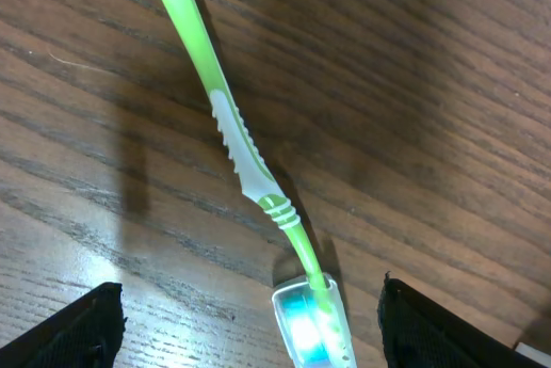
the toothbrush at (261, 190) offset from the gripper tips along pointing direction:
3 centimetres
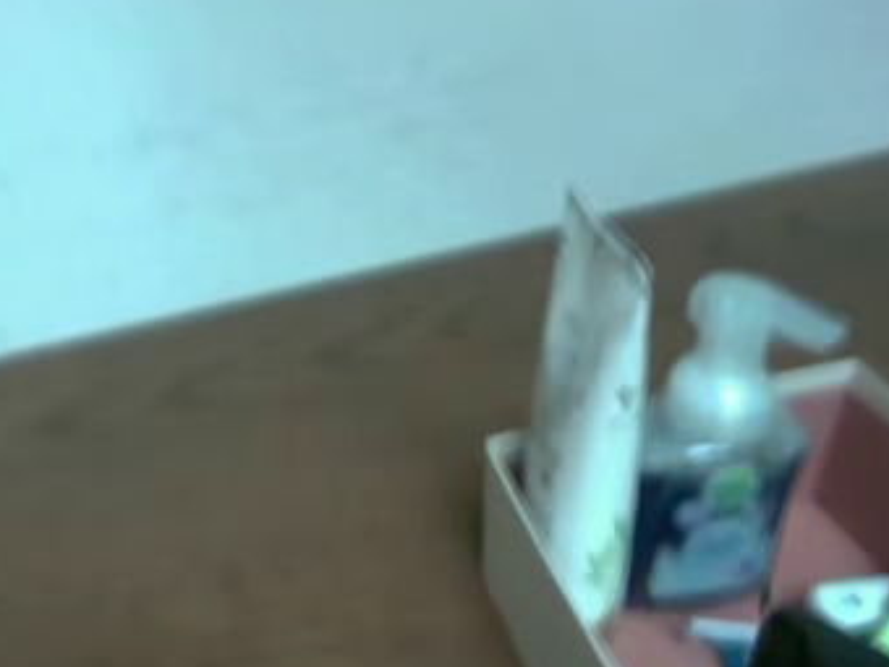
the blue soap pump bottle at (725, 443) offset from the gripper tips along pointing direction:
22 centimetres
